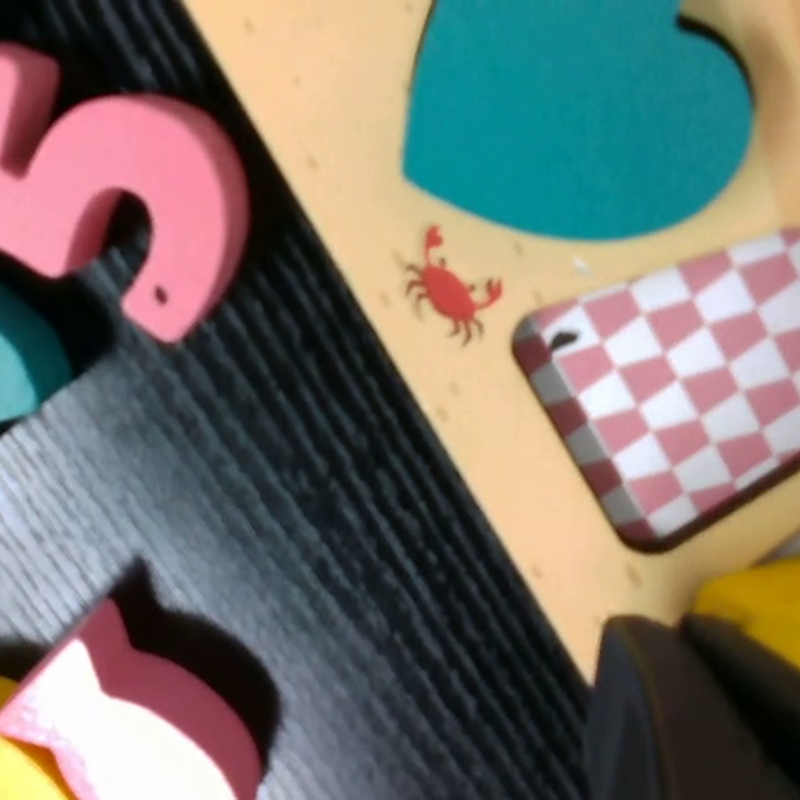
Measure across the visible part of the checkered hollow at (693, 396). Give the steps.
Real span ≈ 3.0 cm
Endpoints: (653, 275), (730, 505)
Span in the image = √((730 − 653)² + (505 − 275)²) = 243 px
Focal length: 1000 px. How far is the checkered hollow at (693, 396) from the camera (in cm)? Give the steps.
Depth = focal length × real span / span in the image = 1000 × 3.0 / 243 = 12.3 cm
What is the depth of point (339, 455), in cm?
13.4
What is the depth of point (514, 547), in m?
0.128
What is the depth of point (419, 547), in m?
0.137
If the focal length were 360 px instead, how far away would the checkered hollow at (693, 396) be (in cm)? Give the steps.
Depth = focal length × real span / span in the image = 360 × 3.0 / 243 = 4.4 cm
